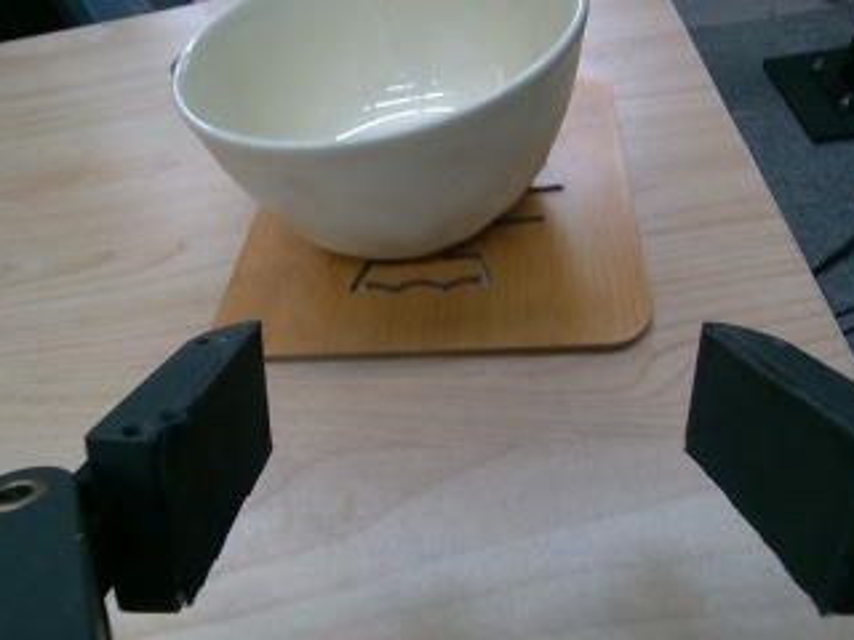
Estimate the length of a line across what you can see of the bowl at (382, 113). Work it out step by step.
Actual span ≈ 9.9 cm
Opposite edges: (190, 130), (559, 130)
Span in pixels = 559 − 190 = 369 px
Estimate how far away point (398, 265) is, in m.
0.20
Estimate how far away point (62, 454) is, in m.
0.18
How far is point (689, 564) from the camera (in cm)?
12.8
